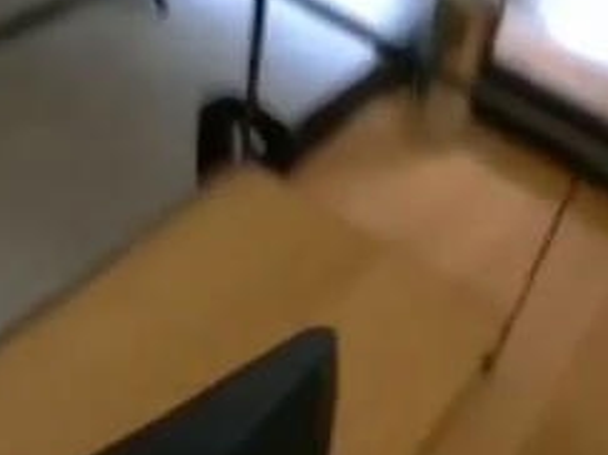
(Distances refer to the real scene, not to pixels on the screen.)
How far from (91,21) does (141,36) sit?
0.128m

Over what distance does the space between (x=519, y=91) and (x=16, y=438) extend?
0.483 metres

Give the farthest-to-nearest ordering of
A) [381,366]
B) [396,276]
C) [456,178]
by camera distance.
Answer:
1. [456,178]
2. [396,276]
3. [381,366]

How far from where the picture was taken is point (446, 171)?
2.043 ft

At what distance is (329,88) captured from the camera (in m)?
0.651

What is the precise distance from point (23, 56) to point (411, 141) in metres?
1.567

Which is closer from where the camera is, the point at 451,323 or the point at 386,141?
the point at 451,323

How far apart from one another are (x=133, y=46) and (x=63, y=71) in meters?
0.189

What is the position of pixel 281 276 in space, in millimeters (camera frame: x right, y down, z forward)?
(-10, 28, 478)

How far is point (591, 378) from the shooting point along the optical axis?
0.499 m

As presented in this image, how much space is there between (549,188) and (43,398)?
0.393 m

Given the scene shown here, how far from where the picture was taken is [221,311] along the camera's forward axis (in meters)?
0.458

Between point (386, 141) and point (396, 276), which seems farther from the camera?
point (386, 141)

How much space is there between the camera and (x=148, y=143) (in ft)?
6.044

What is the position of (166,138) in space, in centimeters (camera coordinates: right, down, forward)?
(-28.9, -19.6, 186.2)

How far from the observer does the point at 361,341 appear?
1.477ft

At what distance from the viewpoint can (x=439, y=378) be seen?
0.437 meters

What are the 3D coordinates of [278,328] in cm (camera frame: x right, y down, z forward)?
(-1.1, 5.5, 45.2)

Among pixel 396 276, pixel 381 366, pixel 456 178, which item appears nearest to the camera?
pixel 381 366

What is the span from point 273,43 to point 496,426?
369mm

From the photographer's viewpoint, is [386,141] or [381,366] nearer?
[381,366]

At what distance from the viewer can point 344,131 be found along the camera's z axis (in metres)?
0.642

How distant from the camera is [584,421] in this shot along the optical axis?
476 millimetres
